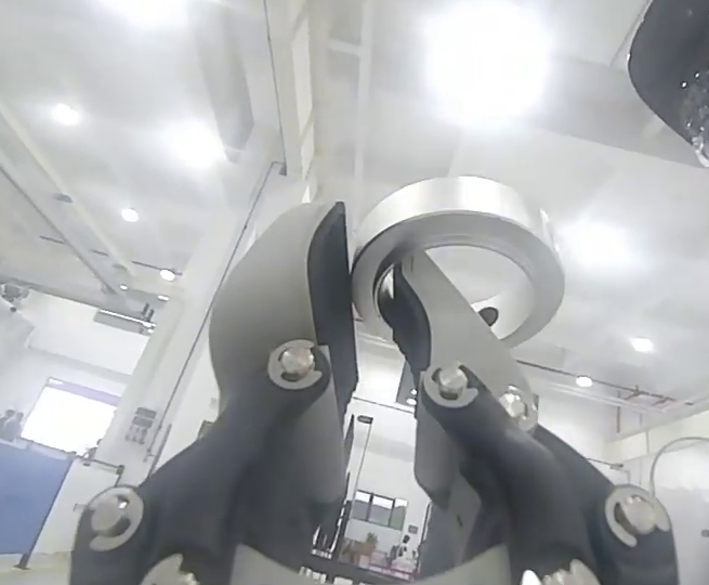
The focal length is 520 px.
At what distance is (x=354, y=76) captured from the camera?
217.30 inches

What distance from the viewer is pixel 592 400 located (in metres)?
8.684

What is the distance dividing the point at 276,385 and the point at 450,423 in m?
0.030

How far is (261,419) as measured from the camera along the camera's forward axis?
87mm

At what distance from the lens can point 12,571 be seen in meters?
4.413

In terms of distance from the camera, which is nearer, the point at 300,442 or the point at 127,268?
the point at 300,442

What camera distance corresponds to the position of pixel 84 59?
186.74 inches

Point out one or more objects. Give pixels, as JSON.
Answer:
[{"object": "ring", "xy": [462, 254]}]

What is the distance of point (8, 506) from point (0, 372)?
259.1cm

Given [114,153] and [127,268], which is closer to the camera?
[114,153]

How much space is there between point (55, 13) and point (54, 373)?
164.86 inches

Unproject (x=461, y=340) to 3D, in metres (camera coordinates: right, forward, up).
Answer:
(0.021, 0.103, -0.010)

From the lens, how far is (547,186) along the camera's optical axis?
19.217 ft

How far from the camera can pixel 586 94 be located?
4851mm

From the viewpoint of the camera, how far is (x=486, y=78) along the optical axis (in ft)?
16.879

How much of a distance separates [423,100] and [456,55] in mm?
640

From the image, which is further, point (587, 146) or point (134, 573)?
point (587, 146)

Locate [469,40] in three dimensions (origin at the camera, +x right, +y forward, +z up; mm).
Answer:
(1133, 4883, 2486)
